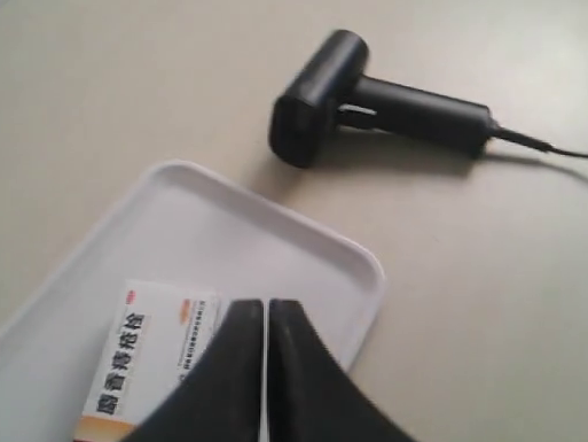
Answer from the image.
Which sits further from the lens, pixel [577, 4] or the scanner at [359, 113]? Pixel [577, 4].
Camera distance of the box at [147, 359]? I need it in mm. 330 millimetres.
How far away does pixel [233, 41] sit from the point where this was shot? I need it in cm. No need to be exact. 51 centimetres.
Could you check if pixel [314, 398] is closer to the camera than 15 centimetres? Yep.
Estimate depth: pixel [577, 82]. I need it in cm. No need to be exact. 48 centimetres.
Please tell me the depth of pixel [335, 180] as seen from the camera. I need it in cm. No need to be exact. 43 centimetres.
